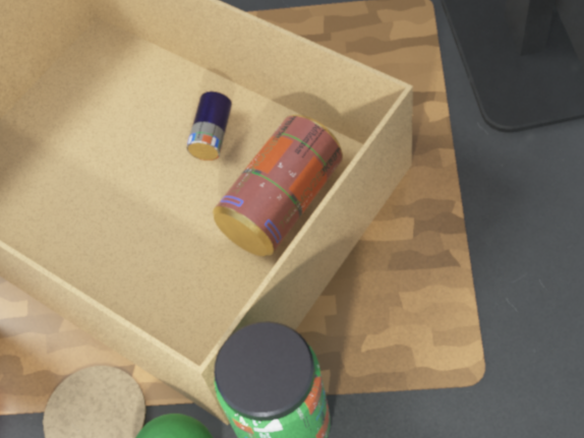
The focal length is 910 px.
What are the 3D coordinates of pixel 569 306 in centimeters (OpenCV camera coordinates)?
(23.7, 7.5, 77.9)

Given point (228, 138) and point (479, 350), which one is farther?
point (228, 138)

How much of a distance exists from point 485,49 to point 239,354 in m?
0.447

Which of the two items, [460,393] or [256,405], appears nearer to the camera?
[256,405]

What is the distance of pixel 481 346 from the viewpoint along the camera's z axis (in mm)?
767

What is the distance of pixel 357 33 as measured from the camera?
3.136 ft

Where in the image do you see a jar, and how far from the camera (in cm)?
(273,393), 62.6 cm

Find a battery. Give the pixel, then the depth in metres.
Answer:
(210, 126), 0.870 metres

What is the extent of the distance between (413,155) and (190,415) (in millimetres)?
321

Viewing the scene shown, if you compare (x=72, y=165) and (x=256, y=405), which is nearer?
(x=256, y=405)

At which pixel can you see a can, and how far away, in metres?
(278,185), 0.791 metres

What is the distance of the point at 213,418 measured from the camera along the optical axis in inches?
29.96

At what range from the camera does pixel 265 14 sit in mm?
983

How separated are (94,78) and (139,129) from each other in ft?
0.294

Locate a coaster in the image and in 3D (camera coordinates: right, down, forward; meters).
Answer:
(94,417), at (-0.168, 0.168, 0.767)

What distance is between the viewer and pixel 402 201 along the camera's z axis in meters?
0.846

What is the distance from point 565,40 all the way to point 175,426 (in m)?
0.541

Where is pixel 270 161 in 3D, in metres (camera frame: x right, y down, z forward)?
(-0.019, -0.051, 0.802)

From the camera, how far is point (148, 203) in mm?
871

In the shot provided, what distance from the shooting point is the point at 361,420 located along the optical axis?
29.41 inches

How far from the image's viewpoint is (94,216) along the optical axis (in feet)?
2.855
